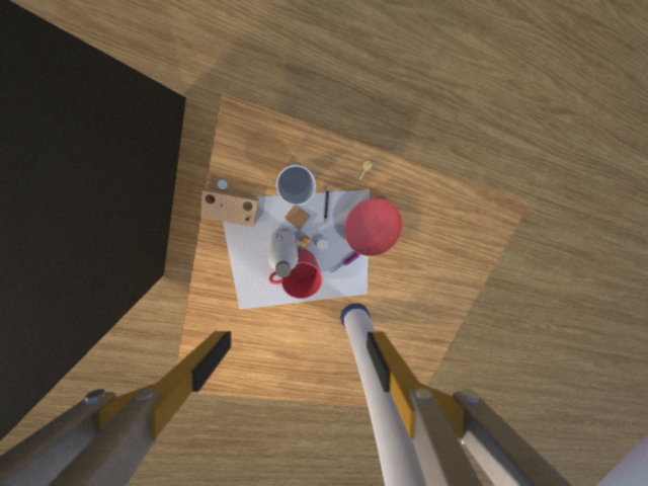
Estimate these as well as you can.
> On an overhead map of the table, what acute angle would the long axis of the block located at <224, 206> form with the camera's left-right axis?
13 degrees
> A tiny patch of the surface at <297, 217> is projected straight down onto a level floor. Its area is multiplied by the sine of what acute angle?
70 degrees
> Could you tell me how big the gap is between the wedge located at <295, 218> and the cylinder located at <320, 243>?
5.5 cm
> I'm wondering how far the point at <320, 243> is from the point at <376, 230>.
16.0 cm
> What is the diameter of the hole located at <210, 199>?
2.2 cm
